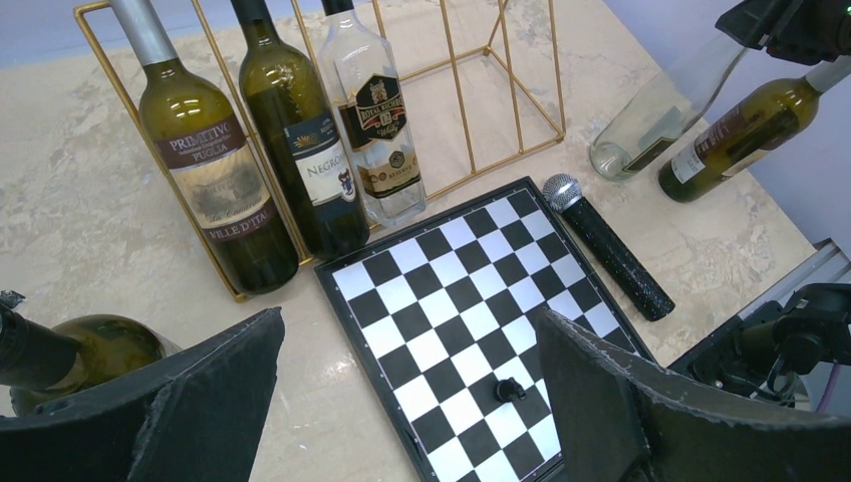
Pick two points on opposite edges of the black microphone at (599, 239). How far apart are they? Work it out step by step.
True size ≈ 22.9 cm
Opposite edges: (550, 177), (662, 317)
Size in the image = √((662 - 550)² + (317 - 177)²) = 179 px
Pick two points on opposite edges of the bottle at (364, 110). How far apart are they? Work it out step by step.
True size ≈ 7.1 cm
Opposite edges: (337, 119), (402, 99)
Size in the image = √((402 - 337)² + (119 - 99)²) = 68 px
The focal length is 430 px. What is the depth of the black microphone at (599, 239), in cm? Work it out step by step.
Depth = focal length · true size / size in the image = 430 · 22.9 / 179 = 55.0 cm
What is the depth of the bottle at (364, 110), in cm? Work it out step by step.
Depth = focal length · true size / size in the image = 430 · 7.1 / 68 = 44.9 cm
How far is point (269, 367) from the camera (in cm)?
13.5
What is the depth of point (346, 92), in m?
0.422
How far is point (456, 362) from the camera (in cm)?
47.1
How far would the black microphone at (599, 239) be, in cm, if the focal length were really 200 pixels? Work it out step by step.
Depth = focal length · true size / size in the image = 200 · 22.9 / 179 = 25.6 cm
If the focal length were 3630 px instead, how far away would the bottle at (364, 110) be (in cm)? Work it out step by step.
Depth = focal length · true size / size in the image = 3630 · 7.1 / 68 = 379.0 cm
